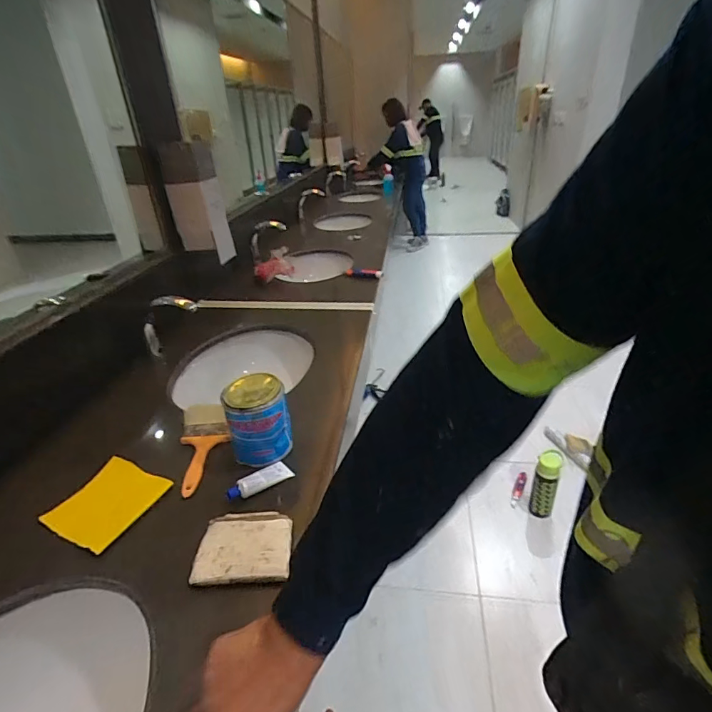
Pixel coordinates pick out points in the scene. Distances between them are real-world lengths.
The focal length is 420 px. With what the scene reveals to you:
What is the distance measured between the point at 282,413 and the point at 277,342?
23.04 inches

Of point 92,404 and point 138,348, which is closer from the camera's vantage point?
point 92,404

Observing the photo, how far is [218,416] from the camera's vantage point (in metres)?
0.847

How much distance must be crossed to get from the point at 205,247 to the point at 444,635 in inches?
55.41

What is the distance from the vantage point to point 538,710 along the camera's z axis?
858mm

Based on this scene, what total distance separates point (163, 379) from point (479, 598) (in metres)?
1.164

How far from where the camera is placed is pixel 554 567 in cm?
146.6

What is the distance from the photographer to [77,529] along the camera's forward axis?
2.099 feet

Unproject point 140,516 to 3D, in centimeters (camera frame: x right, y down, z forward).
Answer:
(-33.0, 24.6, 64.8)

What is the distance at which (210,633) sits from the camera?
0.519 meters

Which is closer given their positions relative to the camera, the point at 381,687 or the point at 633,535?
the point at 633,535

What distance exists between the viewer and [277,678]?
348 mm

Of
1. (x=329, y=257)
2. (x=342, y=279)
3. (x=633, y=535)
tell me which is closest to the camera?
(x=633, y=535)

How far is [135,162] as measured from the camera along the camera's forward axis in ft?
3.718

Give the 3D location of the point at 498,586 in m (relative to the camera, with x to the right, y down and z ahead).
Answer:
(0.498, 0.805, 1.477)

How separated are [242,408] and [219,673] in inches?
14.99

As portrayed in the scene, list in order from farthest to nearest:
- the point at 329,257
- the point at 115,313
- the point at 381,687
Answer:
the point at 329,257 > the point at 381,687 > the point at 115,313

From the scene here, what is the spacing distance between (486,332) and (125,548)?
0.616 meters

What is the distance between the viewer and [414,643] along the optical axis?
4.151 ft

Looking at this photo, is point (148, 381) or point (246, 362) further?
point (246, 362)

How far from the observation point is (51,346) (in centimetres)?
91.9

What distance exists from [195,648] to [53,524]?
321 mm

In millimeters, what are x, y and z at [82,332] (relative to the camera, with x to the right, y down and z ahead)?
(-629, -55, 972)
